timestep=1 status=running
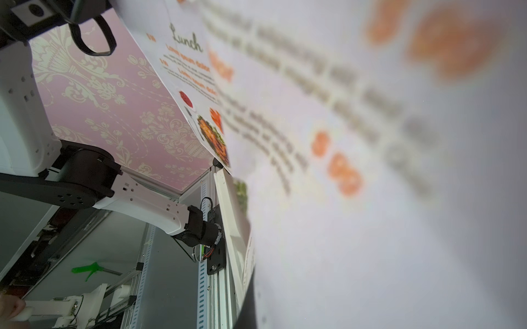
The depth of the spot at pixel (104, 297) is 88.2 centimetres.
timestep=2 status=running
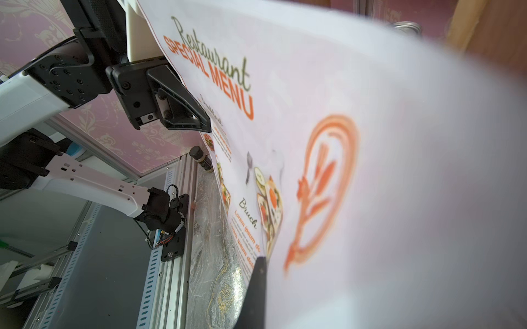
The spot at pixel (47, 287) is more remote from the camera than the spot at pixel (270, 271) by 54.8 centimetres.
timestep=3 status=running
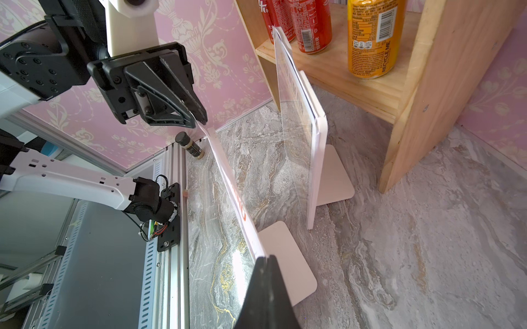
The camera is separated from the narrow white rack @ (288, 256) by 40.1 centimetres.
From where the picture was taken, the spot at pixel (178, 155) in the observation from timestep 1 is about 76.1 centimetres away.
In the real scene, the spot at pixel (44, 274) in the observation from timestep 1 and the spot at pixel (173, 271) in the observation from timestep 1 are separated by 140.2 centimetres, point to point.
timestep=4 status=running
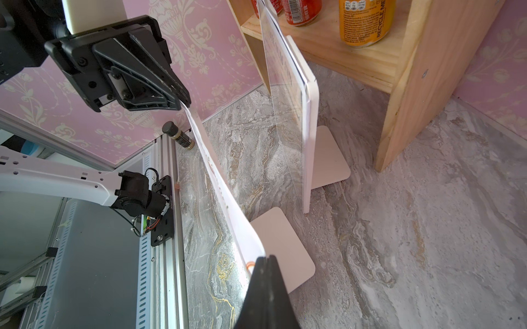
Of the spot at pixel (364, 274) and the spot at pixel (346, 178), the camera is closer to the spot at pixel (364, 274).
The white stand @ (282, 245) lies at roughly 38.7 centimetres from the camera.
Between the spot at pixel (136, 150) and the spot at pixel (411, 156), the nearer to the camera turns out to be the spot at pixel (411, 156).
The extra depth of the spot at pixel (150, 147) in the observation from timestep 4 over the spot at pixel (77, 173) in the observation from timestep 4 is 35.8 centimetres.
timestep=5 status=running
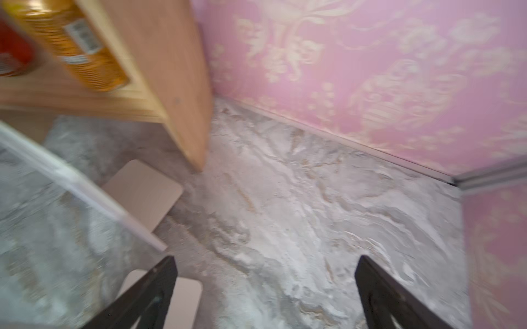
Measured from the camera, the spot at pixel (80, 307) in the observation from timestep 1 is 82.5 centimetres away.
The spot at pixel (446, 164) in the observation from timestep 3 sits 38.2 centimetres from the camera.
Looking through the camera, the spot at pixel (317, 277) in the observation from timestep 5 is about 40.0 centimetres away.
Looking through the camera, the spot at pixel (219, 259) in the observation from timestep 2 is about 49.0 centimetres away.
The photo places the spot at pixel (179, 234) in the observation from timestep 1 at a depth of 49.5 centimetres.
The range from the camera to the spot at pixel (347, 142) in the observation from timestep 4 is 44.2 centimetres.
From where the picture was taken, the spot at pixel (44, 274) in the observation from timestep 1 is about 128.9 centimetres away.
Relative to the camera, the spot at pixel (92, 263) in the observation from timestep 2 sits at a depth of 63.9 centimetres.
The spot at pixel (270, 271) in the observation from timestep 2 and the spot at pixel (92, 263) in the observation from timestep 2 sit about 86.8 centimetres from each other.
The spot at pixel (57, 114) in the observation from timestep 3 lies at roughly 59.0 centimetres from the camera.
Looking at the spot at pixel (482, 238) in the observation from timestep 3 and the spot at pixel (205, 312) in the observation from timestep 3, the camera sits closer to the spot at pixel (482, 238) in the observation from timestep 3.
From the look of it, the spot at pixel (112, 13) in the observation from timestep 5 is 14.4 centimetres from the camera.
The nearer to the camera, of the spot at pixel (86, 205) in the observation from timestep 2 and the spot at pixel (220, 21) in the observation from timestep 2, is the spot at pixel (220, 21) in the observation from timestep 2.
